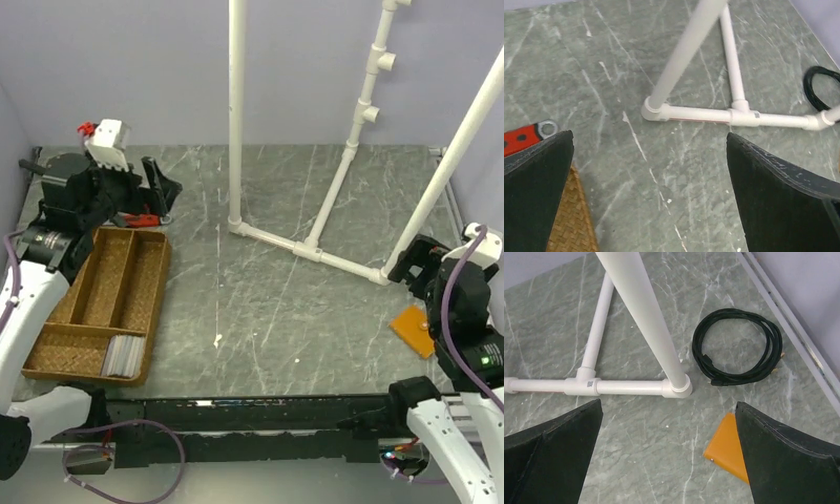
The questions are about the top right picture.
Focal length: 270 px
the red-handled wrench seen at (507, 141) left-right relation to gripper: left
